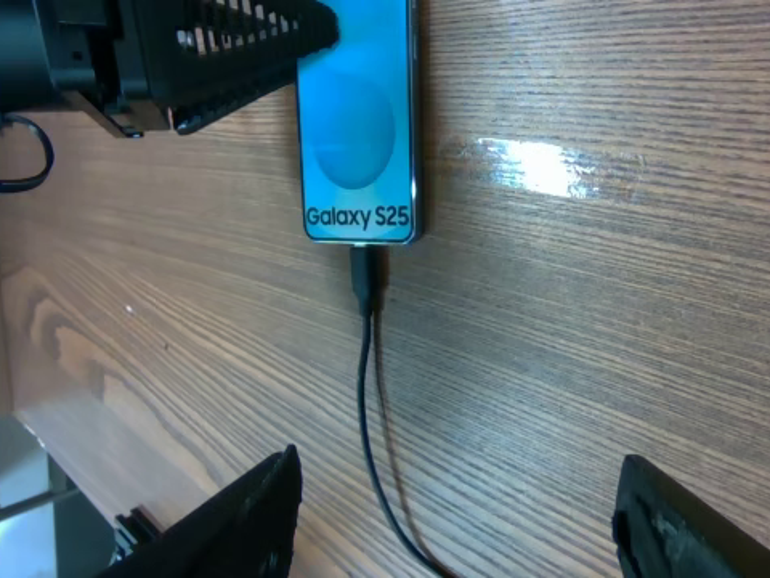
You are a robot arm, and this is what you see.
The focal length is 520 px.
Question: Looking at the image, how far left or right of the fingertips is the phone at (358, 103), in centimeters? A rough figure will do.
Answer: Left: 5 cm.

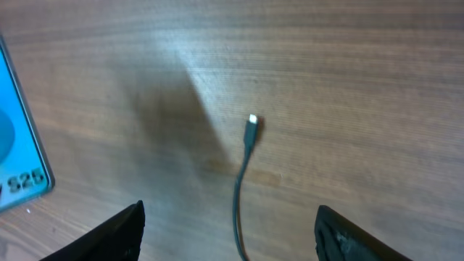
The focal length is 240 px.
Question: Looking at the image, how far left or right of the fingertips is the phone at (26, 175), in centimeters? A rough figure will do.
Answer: Left: 13 cm.

